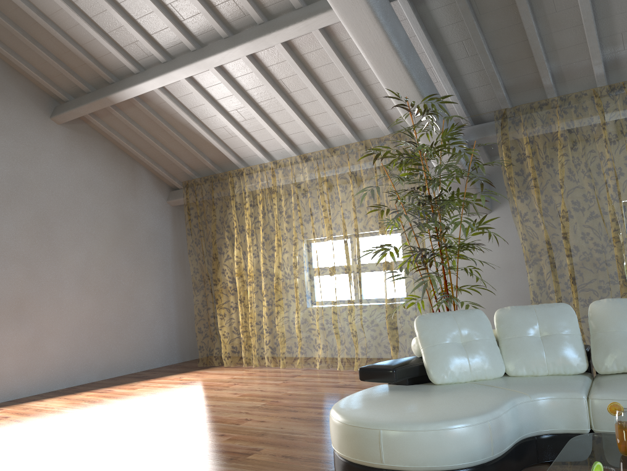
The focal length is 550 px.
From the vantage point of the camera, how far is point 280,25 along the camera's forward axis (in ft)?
15.8

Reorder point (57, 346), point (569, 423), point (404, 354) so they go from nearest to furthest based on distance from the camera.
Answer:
point (569, 423) < point (57, 346) < point (404, 354)

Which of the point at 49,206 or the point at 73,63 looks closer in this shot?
the point at 73,63

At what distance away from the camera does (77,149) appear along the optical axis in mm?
6950

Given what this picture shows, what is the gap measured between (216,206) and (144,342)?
35.1 ft

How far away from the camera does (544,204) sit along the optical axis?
11.3 meters

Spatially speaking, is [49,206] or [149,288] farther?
[149,288]

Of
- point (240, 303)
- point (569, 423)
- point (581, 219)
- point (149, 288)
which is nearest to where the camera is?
point (569, 423)

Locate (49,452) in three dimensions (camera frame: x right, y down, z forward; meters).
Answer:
(-1.82, 1.49, 3.78)

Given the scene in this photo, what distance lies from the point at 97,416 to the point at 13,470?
53.2 inches

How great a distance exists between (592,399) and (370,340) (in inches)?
449

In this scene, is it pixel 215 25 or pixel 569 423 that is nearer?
pixel 569 423

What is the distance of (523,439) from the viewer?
275cm

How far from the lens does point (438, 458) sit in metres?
2.39

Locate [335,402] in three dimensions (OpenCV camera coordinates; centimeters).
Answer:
(18, 141, 463)

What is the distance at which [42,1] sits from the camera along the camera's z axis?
5.36 metres

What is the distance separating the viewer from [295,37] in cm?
485

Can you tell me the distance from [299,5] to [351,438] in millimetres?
3701

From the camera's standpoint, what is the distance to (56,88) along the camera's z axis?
6.49 metres

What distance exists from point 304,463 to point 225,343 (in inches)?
895

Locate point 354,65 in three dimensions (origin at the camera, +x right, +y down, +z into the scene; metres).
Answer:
(0.40, -1.67, 5.39)

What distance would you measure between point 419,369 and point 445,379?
167 mm

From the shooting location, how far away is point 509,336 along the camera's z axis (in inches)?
130
